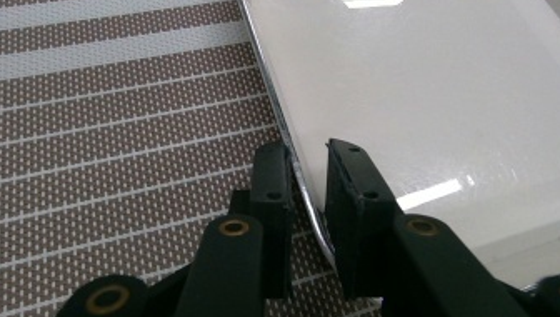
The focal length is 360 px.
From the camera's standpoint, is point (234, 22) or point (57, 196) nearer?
point (57, 196)

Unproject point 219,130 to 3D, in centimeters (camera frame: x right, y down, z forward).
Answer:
(-2.1, -0.9, 12.2)

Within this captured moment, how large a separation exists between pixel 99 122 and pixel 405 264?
103 mm

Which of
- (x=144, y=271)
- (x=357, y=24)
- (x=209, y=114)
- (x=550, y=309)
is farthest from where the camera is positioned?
(x=357, y=24)

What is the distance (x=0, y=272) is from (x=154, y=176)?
1.88 inches

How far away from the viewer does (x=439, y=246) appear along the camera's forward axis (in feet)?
0.21

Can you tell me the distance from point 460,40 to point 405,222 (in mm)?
112

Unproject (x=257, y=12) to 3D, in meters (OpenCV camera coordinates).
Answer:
(-0.009, -0.059, 0.144)

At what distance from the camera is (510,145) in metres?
0.13

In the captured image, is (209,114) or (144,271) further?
(209,114)

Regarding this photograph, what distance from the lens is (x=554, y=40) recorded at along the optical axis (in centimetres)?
15.6

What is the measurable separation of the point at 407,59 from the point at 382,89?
0.02m

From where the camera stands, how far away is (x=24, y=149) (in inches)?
4.40

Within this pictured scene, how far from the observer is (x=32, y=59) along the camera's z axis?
0.410 ft

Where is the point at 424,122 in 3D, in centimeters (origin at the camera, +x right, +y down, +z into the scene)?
(5.2, -1.3, 13.1)

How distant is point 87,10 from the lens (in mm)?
136

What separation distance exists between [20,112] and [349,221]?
111mm

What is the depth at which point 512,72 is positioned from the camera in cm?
14.6

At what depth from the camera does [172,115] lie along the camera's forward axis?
0.12m

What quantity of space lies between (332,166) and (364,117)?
4.5 centimetres

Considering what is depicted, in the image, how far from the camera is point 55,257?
10.0cm

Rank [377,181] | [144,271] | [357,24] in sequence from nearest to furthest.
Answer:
[377,181] → [144,271] → [357,24]

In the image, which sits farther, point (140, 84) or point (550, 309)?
point (140, 84)
